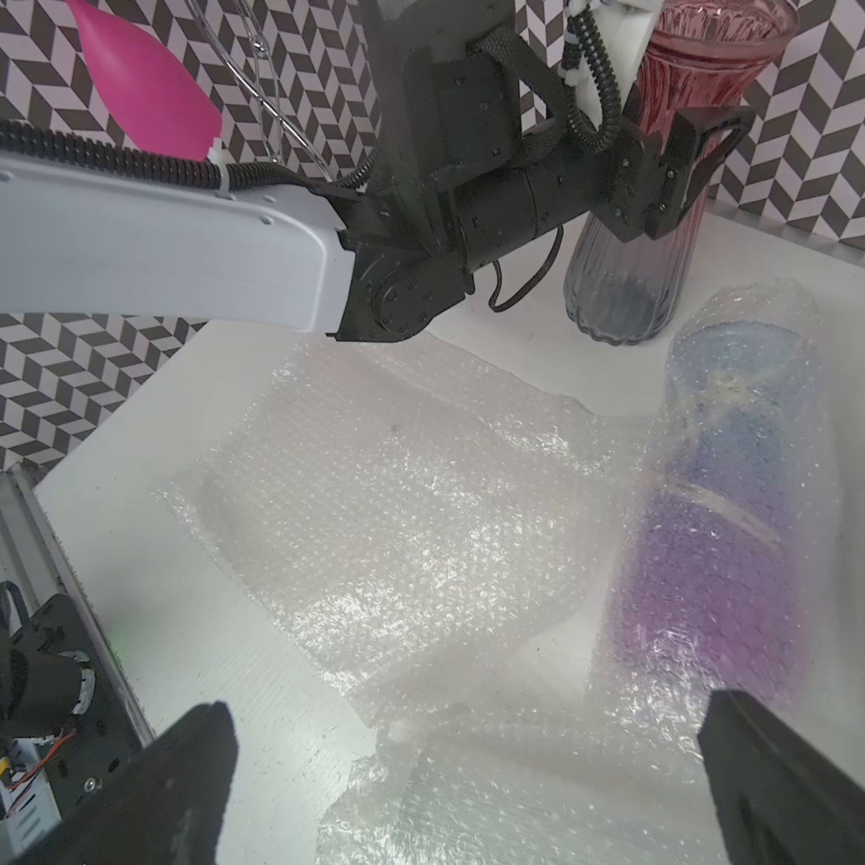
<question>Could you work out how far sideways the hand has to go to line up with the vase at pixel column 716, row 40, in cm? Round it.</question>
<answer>right by 18</answer>
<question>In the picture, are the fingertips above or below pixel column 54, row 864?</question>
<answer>above</answer>
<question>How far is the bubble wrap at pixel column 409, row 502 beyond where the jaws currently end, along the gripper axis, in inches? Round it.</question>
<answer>12</answer>
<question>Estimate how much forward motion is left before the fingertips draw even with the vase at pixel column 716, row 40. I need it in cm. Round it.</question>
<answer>31</answer>
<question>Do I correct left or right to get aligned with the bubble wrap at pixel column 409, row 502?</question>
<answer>left</answer>
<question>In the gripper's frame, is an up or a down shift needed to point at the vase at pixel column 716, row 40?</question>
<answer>up</answer>
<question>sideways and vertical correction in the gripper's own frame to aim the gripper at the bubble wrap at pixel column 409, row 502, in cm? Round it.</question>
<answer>left by 1 / down by 15</answer>
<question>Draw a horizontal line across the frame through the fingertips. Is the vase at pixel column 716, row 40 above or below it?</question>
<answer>above</answer>
